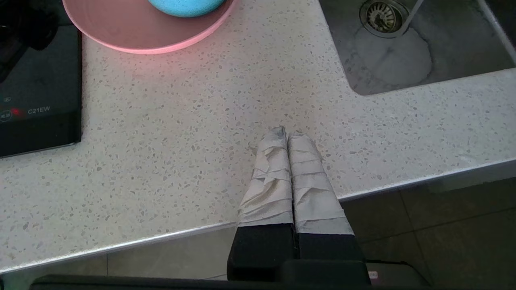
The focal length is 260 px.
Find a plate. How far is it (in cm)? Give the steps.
Pixel: (133, 36)
Endpoints: (77, 27), (218, 27)
Apparent size = 218 - 77 = 141 px
Physical size ≈ 14.7 cm
Distance from the camera = focal length * physical size / apparent size = 260 * 14.7 / 141 = 27.1 cm
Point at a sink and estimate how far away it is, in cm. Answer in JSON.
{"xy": [463, 61], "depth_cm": 30.7}
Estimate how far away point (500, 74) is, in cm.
29.9
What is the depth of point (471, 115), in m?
0.28
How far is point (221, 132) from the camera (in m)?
0.28
